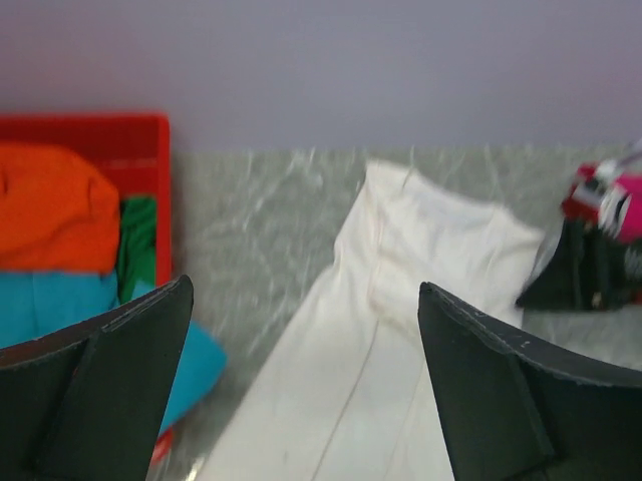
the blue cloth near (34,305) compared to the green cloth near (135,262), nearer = the blue cloth
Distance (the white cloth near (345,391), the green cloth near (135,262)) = 281 mm
